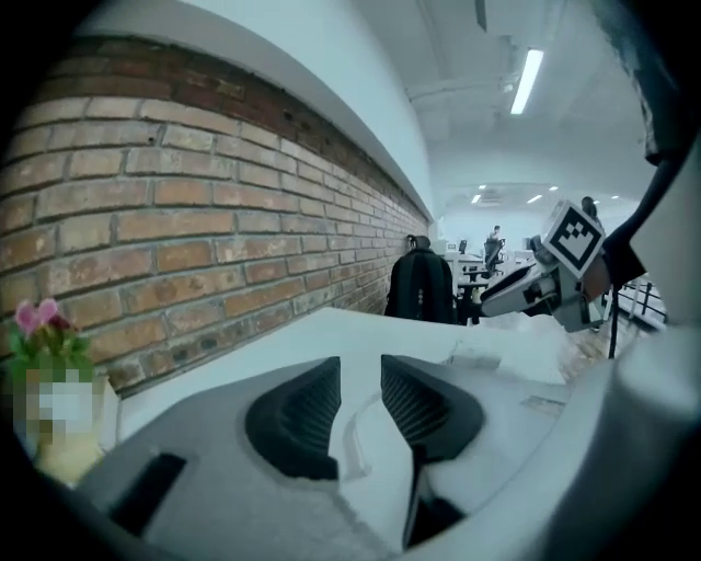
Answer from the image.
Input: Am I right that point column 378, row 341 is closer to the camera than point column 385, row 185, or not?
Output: yes
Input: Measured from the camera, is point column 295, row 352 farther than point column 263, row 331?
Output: no
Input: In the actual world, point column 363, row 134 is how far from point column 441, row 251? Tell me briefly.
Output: Looks like 97.0 inches.
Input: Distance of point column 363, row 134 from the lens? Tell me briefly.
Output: Maybe 22.1 inches.
